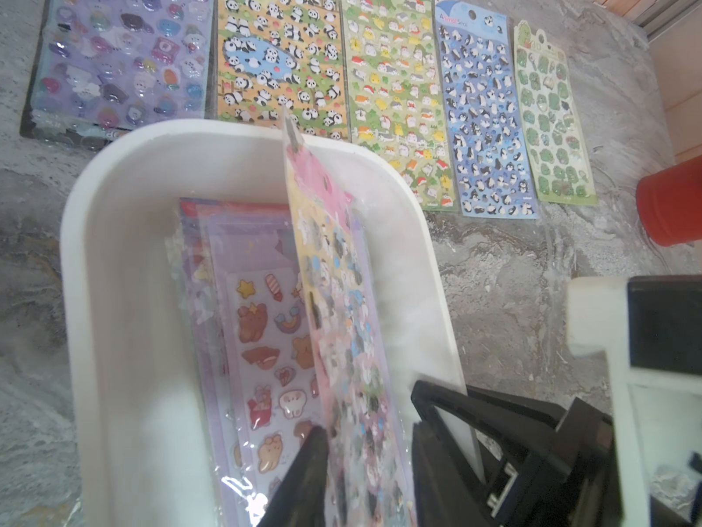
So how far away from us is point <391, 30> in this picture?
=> 0.272 meters.
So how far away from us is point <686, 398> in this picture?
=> 0.087 meters.
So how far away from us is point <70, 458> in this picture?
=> 0.161 meters.
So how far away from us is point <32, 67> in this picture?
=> 0.188 meters.
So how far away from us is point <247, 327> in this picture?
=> 0.164 meters.
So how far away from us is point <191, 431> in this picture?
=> 0.172 meters.
